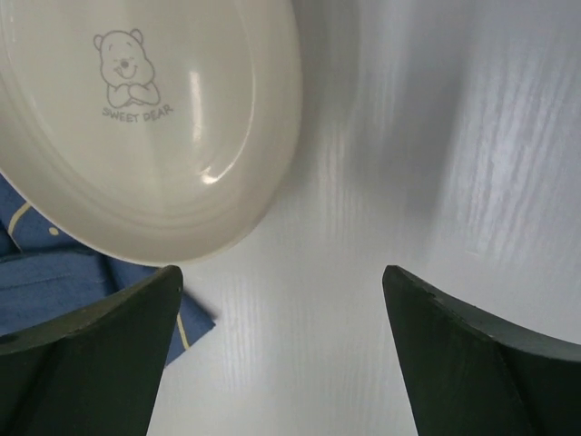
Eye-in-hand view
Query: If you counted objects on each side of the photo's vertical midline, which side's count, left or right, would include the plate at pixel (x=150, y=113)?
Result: left
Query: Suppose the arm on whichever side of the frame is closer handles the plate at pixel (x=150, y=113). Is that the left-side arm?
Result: yes
